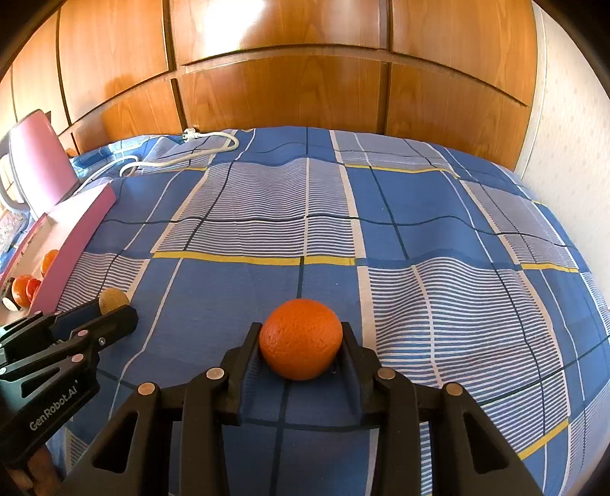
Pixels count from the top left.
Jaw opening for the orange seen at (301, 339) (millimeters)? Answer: Roughly 35 mm.
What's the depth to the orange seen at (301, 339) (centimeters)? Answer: Roughly 9.1 cm.
